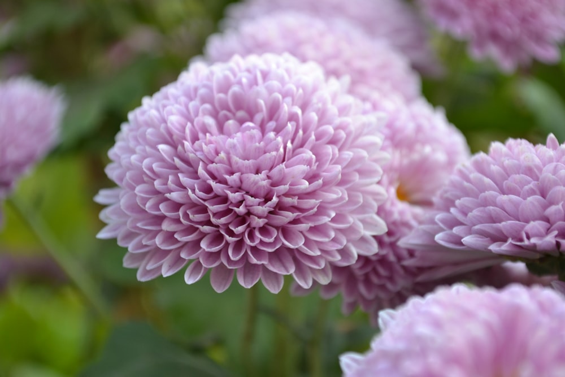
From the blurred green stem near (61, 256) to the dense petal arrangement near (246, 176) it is 14.9 cm.
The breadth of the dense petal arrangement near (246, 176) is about 6.7 cm.
